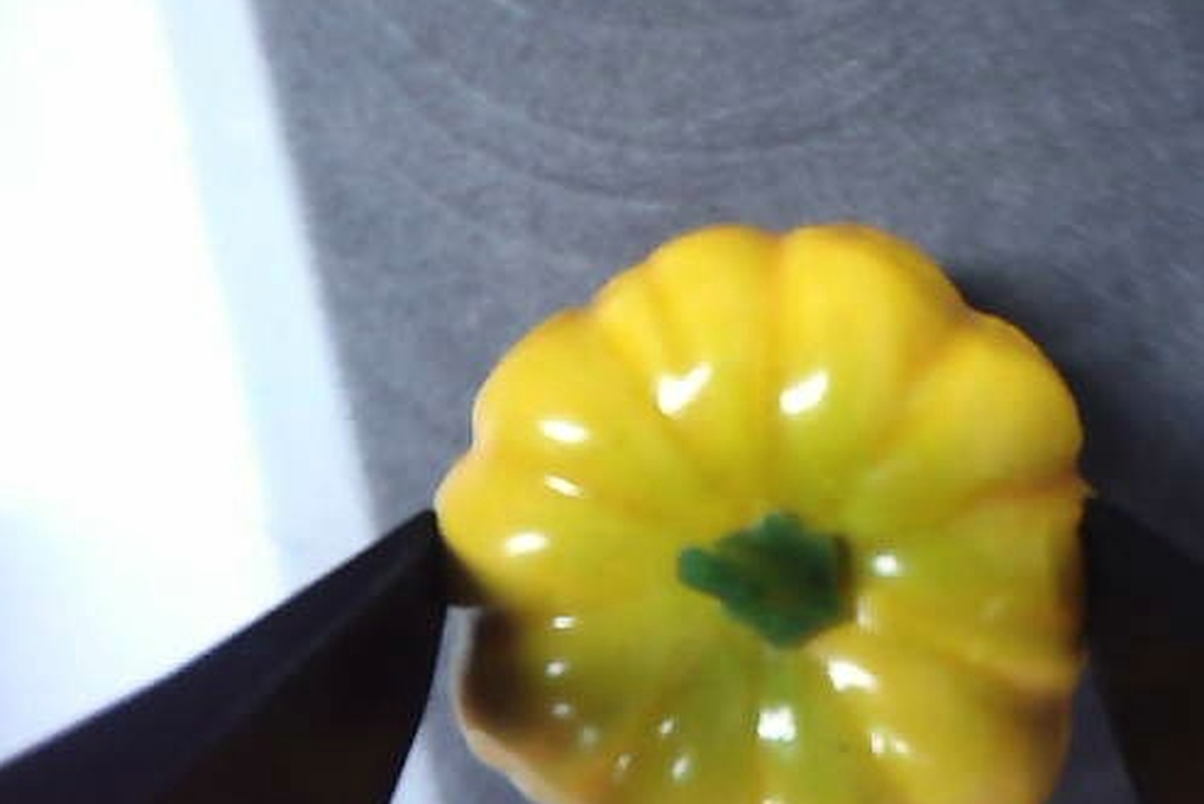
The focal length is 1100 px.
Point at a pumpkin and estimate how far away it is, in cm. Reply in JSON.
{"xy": [768, 406], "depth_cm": 10.8}
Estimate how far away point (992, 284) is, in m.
0.177
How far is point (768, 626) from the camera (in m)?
0.102
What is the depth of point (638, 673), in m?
0.103
